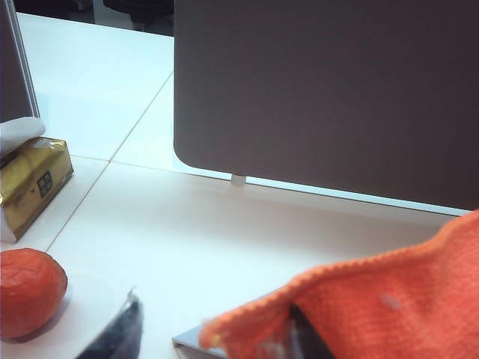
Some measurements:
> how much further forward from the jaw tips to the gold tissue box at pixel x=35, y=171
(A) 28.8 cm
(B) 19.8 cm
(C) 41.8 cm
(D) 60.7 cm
A
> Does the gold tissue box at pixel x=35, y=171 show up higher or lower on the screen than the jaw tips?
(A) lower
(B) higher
B
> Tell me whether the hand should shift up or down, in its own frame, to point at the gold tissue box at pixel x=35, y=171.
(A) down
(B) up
A
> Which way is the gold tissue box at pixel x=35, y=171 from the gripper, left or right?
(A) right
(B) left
B
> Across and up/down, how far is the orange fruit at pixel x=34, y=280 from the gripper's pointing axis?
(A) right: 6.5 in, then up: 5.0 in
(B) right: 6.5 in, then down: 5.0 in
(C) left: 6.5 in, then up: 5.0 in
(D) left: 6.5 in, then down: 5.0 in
D
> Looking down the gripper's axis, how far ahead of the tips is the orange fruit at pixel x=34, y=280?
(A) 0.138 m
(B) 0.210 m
A
